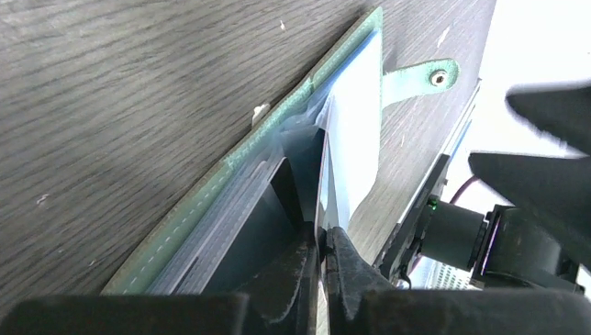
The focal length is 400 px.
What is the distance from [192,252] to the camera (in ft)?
0.343

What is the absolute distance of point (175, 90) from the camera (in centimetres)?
9.1

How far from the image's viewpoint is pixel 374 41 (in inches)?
6.54

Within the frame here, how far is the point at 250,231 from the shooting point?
0.380 feet

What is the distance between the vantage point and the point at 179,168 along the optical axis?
0.099 metres

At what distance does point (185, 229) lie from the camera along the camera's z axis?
0.344 ft

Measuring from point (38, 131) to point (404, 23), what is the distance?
0.191m

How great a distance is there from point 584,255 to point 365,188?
0.347 feet

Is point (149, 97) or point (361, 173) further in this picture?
point (361, 173)

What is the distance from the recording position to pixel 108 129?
0.079 metres

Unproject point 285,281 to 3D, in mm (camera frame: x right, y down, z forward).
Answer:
(-2, 25, 85)

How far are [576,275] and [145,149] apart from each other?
1.224 ft

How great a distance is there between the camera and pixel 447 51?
0.335 metres

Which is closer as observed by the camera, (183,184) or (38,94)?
(38,94)

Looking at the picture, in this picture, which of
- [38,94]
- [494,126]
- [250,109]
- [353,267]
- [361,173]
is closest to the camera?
[38,94]

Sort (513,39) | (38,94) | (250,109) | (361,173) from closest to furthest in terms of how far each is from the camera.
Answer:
(38,94) < (250,109) < (361,173) < (513,39)

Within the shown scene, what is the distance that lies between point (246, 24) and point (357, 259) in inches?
2.62

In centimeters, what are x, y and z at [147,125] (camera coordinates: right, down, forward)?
(-3.1, -0.9, 8.7)

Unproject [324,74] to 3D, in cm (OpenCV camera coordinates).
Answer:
(1.1, -3.3, 14.3)

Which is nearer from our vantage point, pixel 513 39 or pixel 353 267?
pixel 353 267

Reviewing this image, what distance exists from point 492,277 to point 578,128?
26.3cm

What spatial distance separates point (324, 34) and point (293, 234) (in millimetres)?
72

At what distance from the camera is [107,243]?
0.285 ft
